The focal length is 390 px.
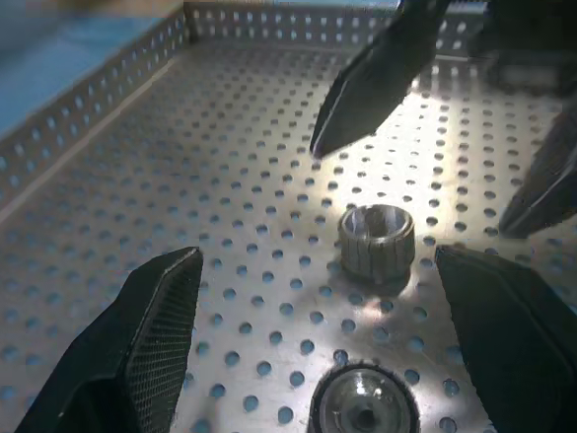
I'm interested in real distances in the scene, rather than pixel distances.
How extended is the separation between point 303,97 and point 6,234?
0.243 meters

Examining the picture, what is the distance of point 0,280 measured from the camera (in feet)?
0.714

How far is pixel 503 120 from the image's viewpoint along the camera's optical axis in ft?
0.928

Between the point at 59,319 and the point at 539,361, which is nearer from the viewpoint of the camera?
the point at 539,361

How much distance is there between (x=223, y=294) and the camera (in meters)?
0.200

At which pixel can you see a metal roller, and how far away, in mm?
(364, 417), 148 mm

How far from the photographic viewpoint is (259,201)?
0.248 m

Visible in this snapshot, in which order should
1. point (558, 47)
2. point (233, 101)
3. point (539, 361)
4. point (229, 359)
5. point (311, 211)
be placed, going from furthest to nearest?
point (233, 101)
point (311, 211)
point (229, 359)
point (558, 47)
point (539, 361)

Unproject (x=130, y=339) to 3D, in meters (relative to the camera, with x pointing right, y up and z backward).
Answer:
(-0.026, -0.020, -0.063)

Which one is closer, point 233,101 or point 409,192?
point 409,192

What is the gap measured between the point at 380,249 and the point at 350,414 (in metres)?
0.075

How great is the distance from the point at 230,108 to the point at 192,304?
266 mm

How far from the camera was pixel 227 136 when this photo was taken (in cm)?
30.3

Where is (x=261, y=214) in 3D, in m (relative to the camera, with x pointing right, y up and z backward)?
(-0.017, 0.001, -0.240)

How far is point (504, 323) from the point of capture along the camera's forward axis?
0.074 meters

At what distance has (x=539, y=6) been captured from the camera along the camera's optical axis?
0.128m

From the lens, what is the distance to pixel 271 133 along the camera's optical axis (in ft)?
0.986

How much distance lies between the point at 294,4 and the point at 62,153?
24.1 centimetres
